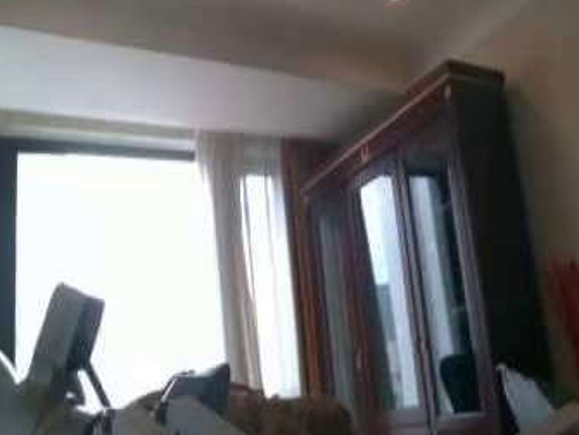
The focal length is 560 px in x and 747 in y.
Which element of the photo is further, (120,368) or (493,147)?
(120,368)

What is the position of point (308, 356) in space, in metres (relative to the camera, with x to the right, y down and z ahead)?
(0.139, 0.706, 3.846)

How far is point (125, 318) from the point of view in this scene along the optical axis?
3.807 m

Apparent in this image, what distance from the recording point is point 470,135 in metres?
2.742

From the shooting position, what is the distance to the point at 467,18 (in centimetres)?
323.0

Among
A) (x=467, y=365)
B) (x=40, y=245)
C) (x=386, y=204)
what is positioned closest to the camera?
(x=467, y=365)

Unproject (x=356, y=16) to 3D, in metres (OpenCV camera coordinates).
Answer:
(0.403, -0.891, 3.268)

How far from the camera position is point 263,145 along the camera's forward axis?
4.168 meters

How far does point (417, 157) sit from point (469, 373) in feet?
2.907

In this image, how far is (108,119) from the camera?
3872 millimetres

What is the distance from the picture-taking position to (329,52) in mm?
3422

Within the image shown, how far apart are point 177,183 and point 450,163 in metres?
2.120

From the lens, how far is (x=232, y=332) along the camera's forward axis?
12.592 feet

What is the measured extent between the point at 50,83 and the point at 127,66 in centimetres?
44.8

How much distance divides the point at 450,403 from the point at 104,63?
2.199 meters

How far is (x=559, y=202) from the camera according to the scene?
2.671m

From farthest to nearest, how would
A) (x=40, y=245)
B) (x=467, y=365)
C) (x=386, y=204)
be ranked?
1. (x=40, y=245)
2. (x=386, y=204)
3. (x=467, y=365)

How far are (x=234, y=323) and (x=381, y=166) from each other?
131.9cm

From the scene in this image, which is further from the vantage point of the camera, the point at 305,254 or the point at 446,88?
the point at 305,254

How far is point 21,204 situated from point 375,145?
2246mm

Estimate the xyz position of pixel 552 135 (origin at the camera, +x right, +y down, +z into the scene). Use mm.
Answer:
(1318, -308, 2708)

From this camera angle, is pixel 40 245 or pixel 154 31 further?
pixel 40 245

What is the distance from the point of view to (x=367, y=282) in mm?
3412
